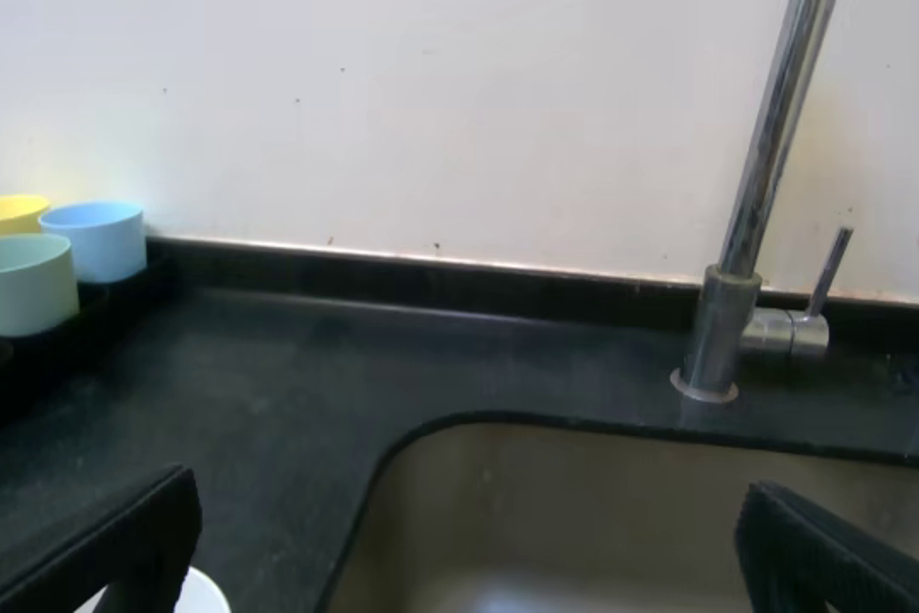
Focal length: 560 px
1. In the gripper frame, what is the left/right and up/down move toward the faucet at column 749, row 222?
16.8 cm to the right; 4.2 cm down
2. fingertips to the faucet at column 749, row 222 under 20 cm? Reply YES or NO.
NO
